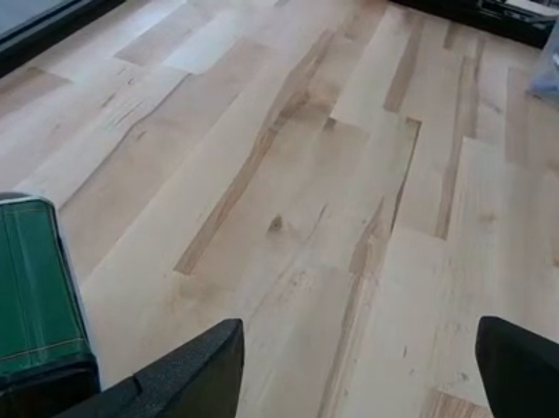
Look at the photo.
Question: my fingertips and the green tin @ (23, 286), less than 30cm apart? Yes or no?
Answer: yes

